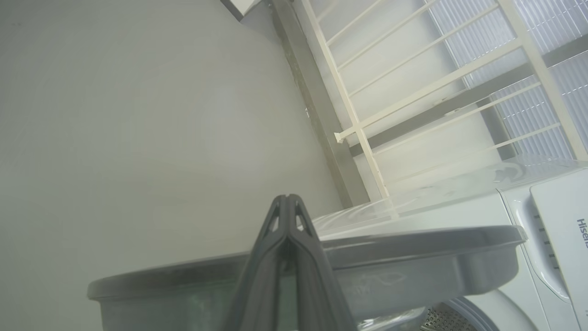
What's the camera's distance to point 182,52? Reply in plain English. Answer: About 87 cm from the camera.
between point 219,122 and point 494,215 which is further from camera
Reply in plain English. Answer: Point 219,122 sits farther back.
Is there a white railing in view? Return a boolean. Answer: true
